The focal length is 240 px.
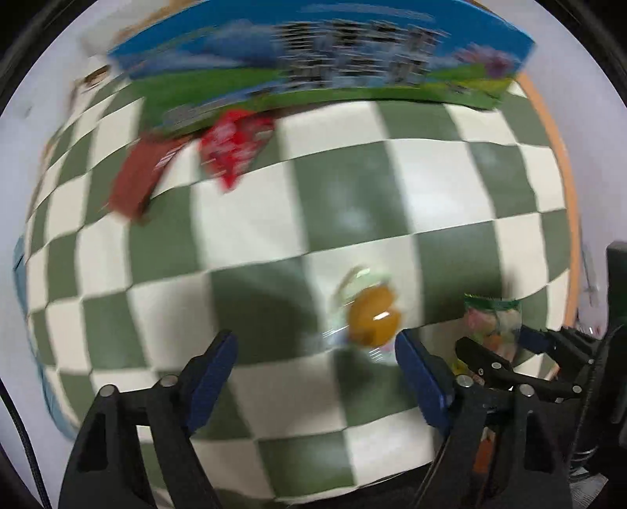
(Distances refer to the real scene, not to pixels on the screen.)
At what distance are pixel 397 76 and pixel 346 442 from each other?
28.5cm

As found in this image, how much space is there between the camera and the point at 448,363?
153 millimetres

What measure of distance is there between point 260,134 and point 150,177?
101 millimetres

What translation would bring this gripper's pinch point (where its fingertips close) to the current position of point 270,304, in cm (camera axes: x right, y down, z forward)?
(-3.1, -0.8, 3.1)

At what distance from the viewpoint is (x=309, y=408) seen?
156 mm

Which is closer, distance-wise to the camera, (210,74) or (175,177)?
(210,74)

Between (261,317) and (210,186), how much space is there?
0.11 m

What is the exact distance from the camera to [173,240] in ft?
0.53

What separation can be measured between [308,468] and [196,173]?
10.45 inches

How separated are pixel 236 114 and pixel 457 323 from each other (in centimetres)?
23.0

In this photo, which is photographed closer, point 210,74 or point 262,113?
point 210,74

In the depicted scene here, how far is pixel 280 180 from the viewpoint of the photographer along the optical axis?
16.5 cm

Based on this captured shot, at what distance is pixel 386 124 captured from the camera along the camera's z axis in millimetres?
159

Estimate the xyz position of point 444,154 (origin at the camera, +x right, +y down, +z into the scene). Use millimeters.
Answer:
(102, -87, 156)

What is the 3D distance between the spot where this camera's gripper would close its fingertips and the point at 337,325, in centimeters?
3.4

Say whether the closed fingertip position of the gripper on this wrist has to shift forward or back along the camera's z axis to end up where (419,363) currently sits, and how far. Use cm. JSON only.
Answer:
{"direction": "back", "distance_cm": 4.9}

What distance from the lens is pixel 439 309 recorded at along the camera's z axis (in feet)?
0.51

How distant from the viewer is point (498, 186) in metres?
0.15

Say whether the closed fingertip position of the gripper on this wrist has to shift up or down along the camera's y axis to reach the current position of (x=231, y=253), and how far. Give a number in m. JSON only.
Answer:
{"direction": "up", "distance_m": 0.043}

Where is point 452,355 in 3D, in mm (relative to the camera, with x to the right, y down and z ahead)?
(105, 69, 153)

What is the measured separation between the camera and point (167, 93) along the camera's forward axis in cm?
10.8

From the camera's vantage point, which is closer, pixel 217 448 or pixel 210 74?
pixel 210 74

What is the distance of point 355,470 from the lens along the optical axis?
0.500 feet

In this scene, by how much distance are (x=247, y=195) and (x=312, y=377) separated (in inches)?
5.49

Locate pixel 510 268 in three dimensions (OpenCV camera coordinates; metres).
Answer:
(0.163, 0.003, 0.152)
